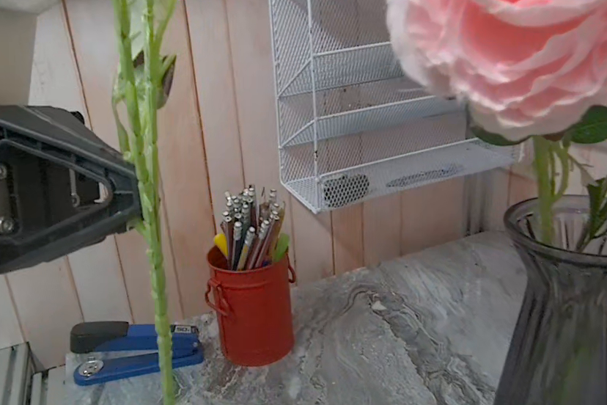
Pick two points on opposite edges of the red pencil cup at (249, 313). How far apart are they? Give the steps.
True span ≈ 11.3 cm
Opposite edges: (249, 270), (249, 366)
Apparent span = 366 - 270 = 96 px
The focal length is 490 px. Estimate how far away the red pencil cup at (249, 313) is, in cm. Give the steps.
Distance from the camera = focal length * true span / apparent span = 490 * 11.3 / 96 = 57.7 cm
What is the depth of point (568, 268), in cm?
29.0
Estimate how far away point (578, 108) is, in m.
0.11
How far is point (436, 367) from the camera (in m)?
0.53
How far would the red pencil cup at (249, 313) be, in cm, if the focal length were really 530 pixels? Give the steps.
Distance from the camera = focal length * true span / apparent span = 530 * 11.3 / 96 = 62.4 cm
